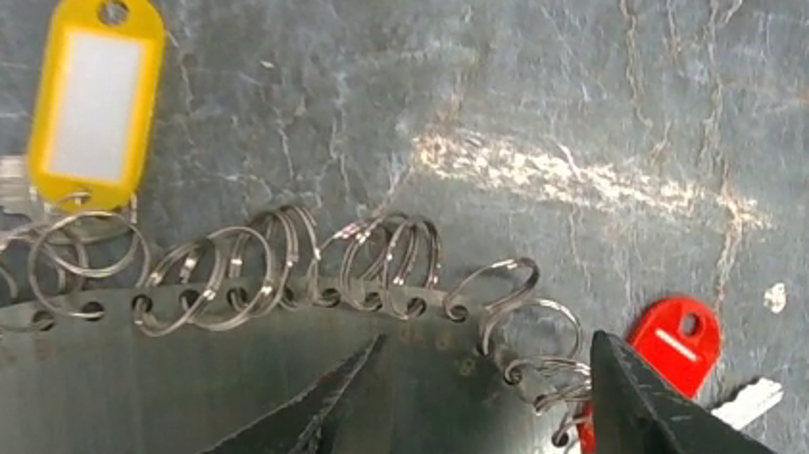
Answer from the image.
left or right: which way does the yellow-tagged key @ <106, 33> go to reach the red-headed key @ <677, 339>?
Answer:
right
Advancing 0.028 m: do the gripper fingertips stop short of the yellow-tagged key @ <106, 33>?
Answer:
Yes
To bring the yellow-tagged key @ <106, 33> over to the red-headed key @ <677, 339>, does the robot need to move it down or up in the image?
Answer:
down
